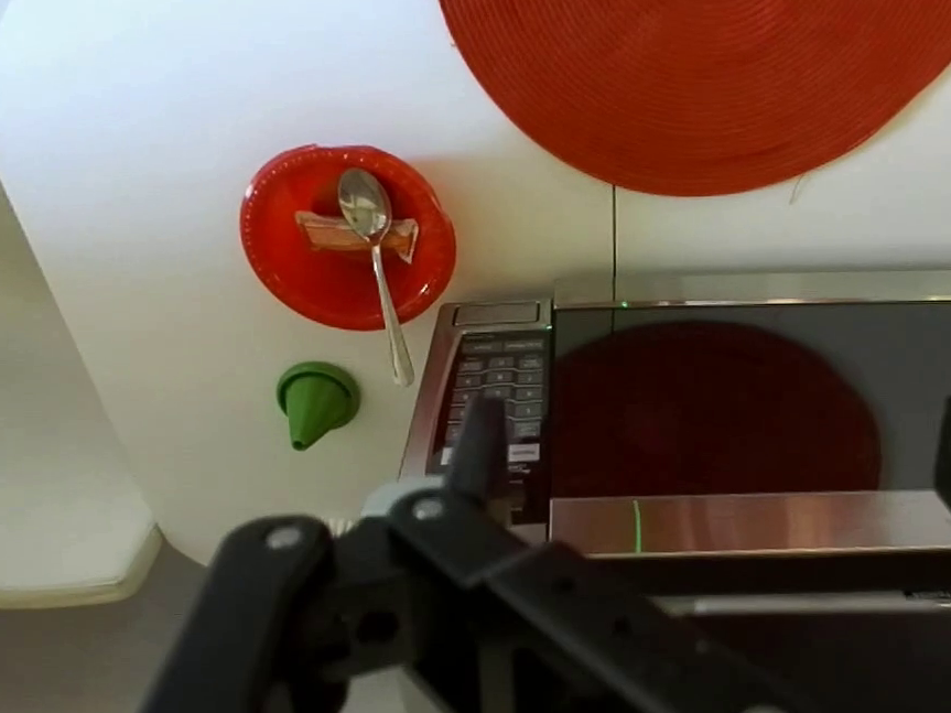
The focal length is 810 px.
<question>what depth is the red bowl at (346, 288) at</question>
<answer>That's 61.8 centimeters.</answer>
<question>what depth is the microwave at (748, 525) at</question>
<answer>That's 40.1 centimeters.</answer>
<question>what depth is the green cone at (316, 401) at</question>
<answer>That's 67.3 centimeters.</answer>
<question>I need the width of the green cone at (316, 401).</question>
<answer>Somewhere near 6.6 centimeters.</answer>
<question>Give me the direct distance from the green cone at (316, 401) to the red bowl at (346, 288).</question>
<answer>Somewhere around 11.4 centimeters.</answer>
